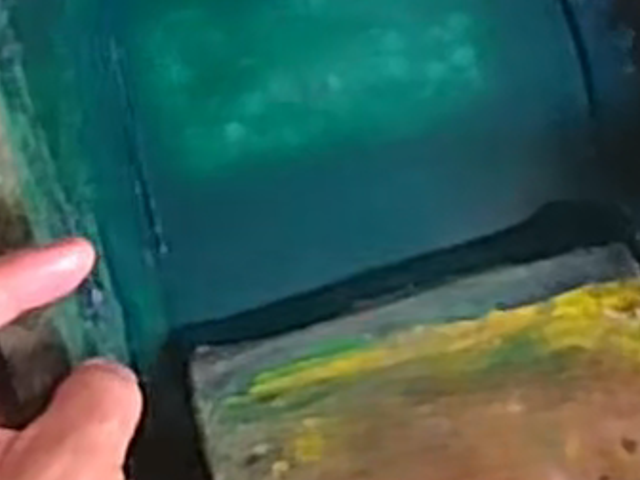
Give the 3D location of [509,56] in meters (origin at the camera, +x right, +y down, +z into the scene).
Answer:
(0.063, -0.061, 0.472)

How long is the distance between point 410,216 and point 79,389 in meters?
0.13

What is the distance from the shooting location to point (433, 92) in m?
0.47

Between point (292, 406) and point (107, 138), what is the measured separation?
11.2 cm

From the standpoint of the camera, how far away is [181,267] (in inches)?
18.56

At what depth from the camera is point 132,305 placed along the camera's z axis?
471 millimetres

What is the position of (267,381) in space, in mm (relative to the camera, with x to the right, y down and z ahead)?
(-17, 45, 444)

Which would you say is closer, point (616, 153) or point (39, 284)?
point (39, 284)

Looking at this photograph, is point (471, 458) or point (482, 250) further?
point (482, 250)

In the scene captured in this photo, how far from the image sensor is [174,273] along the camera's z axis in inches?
18.56

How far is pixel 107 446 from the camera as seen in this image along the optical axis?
0.40 m

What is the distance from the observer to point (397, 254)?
0.47m

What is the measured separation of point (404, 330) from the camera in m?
0.45

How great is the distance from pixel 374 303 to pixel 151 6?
0.12 m

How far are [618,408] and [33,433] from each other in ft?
0.56

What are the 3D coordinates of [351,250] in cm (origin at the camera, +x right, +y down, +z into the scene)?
(1.0, 0.4, 47.3)

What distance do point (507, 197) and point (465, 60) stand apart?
48mm

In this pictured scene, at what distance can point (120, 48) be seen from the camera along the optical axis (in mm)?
474

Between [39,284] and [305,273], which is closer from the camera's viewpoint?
[39,284]

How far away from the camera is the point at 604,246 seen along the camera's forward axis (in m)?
0.46

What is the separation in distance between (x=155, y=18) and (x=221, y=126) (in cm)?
4.3
